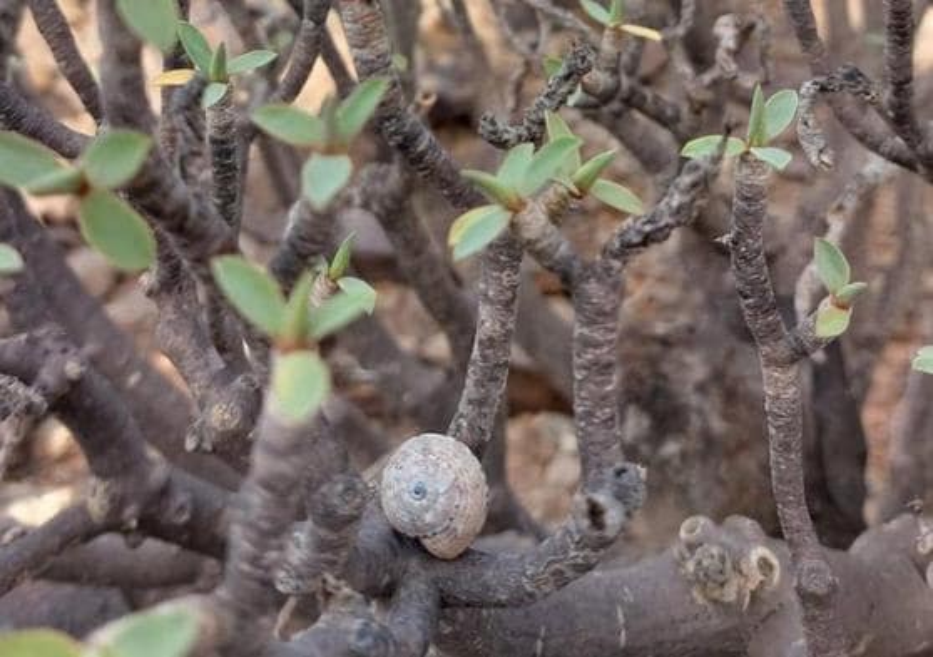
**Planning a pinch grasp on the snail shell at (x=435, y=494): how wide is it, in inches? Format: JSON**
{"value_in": 0.7}

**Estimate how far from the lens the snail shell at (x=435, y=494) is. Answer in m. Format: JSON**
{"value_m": 0.351}

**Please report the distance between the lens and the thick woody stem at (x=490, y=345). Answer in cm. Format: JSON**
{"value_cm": 35.1}

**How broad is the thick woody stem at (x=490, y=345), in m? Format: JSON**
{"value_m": 0.006}

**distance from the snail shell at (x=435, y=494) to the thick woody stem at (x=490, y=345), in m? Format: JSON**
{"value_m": 0.027}

